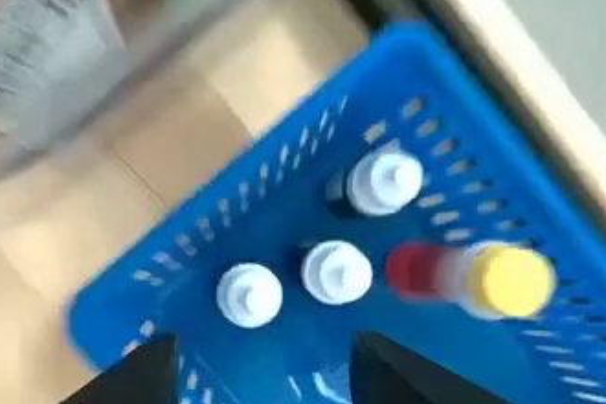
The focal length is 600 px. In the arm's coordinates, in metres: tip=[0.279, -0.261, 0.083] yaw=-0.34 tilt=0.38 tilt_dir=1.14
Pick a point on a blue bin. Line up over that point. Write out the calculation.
Blue bin: pixel (243, 392)
Spot straight below the gripper: (244, 325)
Error right in the picture ≈ 0.000 m
Error up in the picture ≈ -0.022 m
Picture right, in the arm's axes = (cos(yaw), sin(yaw)) = (cos(-0.34), sin(-0.34)) = (0.943, -0.333)
Picture up, in the arm's axes = (-sin(yaw), cos(yaw)) = (0.333, 0.943)
Move = error right * picture right + error up * picture up = 0.000 * (0.943, -0.333) + (-0.022) * (0.333, 0.943) = (-0.007, -0.021) m
Target = tip + move = (0.279, -0.261) + (-0.007, -0.021) = (0.272, -0.282) m
Length of the move = sqrt((-0.007)^2 + (-0.021)^2) = 0.022 m
Lined up already (within 0.02 m)? 0.022 >= 0.02, so no
